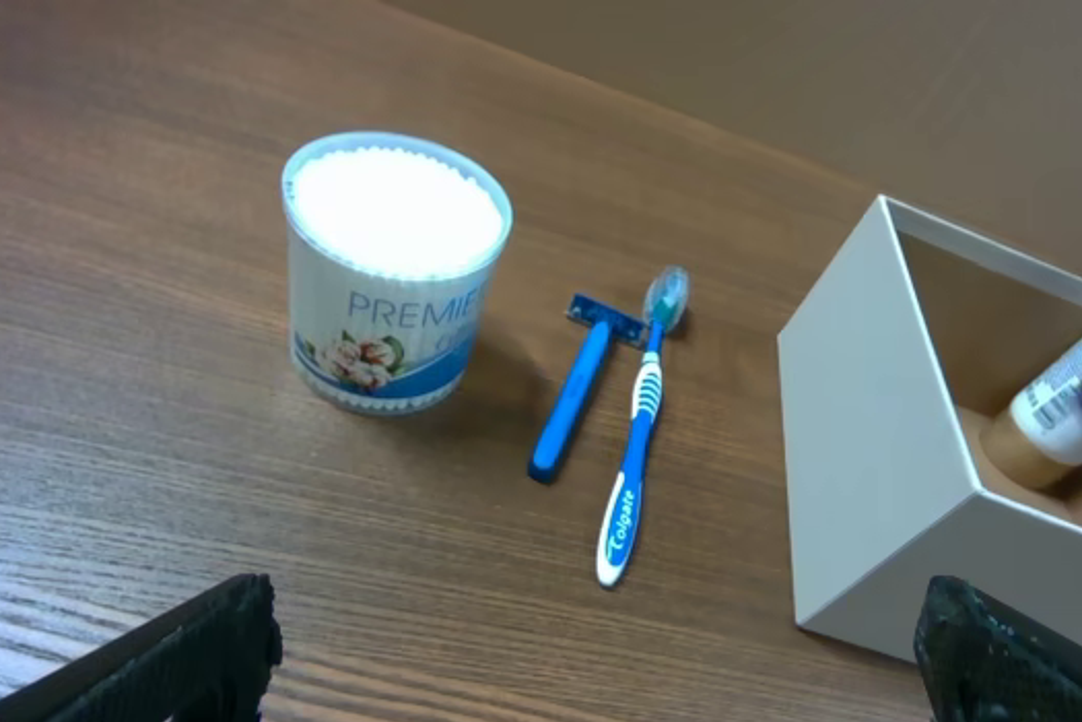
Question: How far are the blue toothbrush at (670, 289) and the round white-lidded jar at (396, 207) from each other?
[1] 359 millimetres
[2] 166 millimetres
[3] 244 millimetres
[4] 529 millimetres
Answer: 2

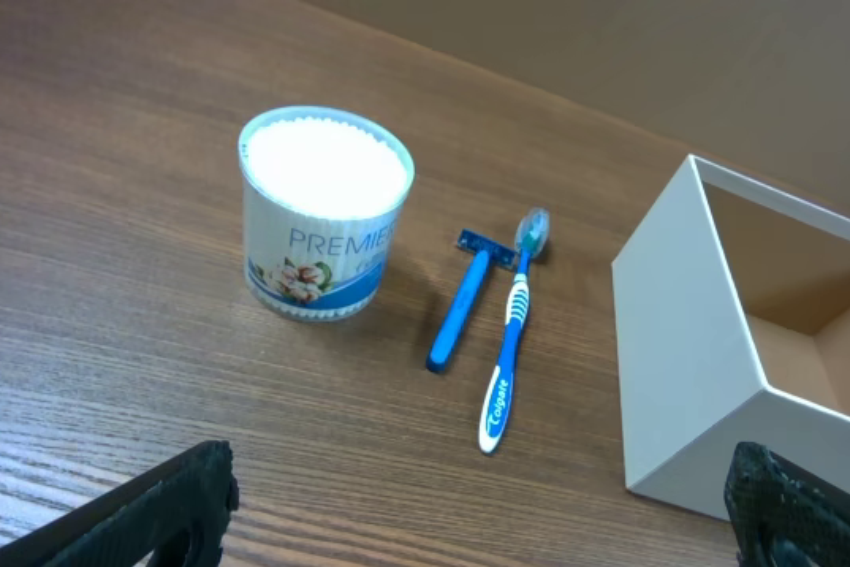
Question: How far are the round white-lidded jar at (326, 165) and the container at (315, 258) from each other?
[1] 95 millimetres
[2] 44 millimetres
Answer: 2

